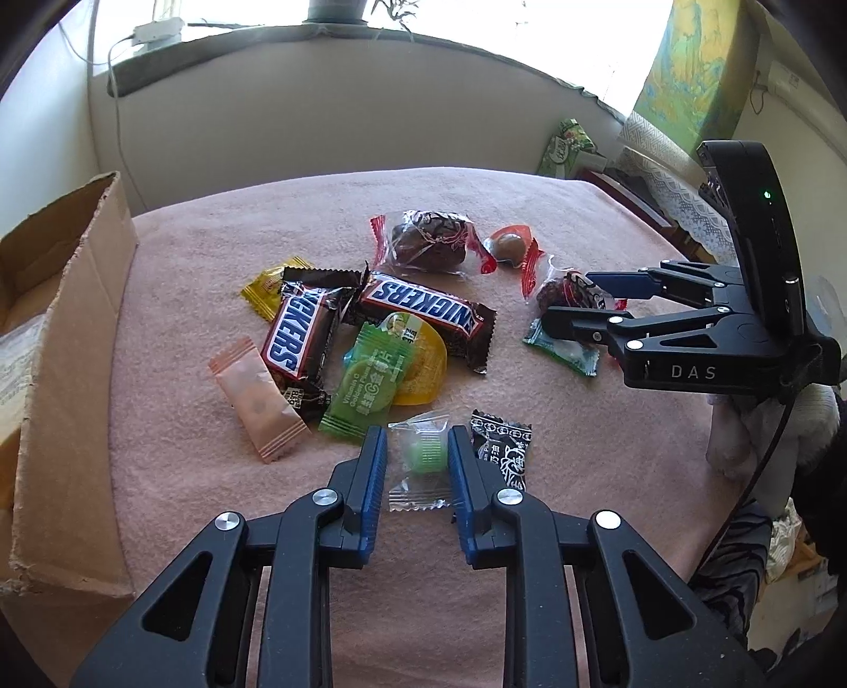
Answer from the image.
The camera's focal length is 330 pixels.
Q1. For my depth test, please say which of the yellow jelly cup near column 424, row 371 and the peach sachet near column 260, row 403 is the farther object.
A1. The yellow jelly cup.

Q2. What is the depth value of the pink-covered bench near column 583, row 450?
A2. 13.8cm.

Q3. Need the farther of the yellow candy near column 270, row 289 and the black-wrapped candy near column 501, row 450 from the camera.
A3. The yellow candy.

Q4. Hey, how wide's the green sachet near column 366, row 387?
A4. 2.2cm.

Q5. How big is the green sachet near column 366, row 387 along its longest side?
A5. 4.5cm.

